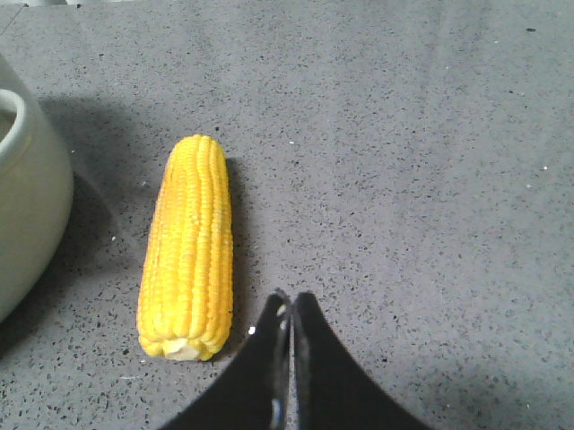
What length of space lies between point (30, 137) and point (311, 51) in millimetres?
304

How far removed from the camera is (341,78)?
16.21 inches

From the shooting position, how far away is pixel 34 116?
0.212 metres

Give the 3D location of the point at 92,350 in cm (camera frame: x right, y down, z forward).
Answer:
(-11.8, 8.6, 26.4)

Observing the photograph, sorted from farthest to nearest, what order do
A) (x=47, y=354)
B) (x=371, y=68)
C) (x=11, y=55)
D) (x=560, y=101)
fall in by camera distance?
(x=11, y=55)
(x=371, y=68)
(x=560, y=101)
(x=47, y=354)

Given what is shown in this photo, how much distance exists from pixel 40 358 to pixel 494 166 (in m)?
0.332

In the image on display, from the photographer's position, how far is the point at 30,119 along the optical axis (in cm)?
20.8

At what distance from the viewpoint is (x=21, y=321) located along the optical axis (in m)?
0.279

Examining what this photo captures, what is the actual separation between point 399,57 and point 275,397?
1.346 feet

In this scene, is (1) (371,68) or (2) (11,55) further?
(2) (11,55)

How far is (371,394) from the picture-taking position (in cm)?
7.0

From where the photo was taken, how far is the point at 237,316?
270 mm

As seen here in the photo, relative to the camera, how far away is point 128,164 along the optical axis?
36.0 cm

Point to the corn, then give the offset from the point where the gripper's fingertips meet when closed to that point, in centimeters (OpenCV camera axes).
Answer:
(189, 246), offset (-5.8, -0.9, 13.1)

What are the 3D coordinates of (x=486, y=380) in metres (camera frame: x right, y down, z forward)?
(0.105, 0.094, 0.238)

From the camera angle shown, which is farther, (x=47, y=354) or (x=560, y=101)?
(x=560, y=101)

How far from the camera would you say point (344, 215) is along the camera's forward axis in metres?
0.313

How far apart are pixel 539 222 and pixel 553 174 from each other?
0.049 m
